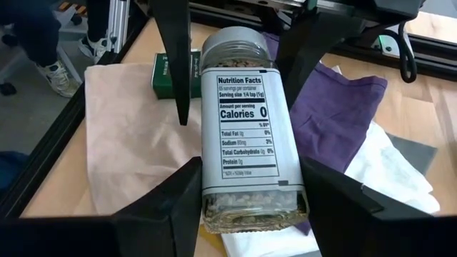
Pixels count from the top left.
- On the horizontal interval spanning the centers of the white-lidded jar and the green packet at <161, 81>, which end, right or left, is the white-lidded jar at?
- Right.
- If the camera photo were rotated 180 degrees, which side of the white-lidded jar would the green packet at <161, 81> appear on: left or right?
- Right.
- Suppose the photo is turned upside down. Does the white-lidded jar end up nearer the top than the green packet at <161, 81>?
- Yes.
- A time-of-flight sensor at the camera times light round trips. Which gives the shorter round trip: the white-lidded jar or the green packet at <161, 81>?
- The white-lidded jar.
